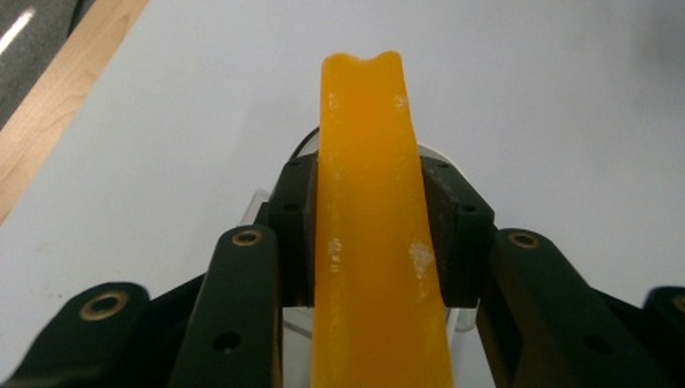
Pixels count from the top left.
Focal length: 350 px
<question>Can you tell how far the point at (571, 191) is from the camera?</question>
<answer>20.3 cm</answer>
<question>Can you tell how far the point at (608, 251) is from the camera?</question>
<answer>19.2 cm</answer>
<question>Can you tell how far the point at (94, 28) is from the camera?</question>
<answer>28.9 cm</answer>
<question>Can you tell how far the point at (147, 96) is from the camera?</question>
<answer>23.2 cm</answer>
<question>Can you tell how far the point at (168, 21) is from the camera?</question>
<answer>25.2 cm</answer>
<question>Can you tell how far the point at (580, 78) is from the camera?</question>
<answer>22.9 cm</answer>
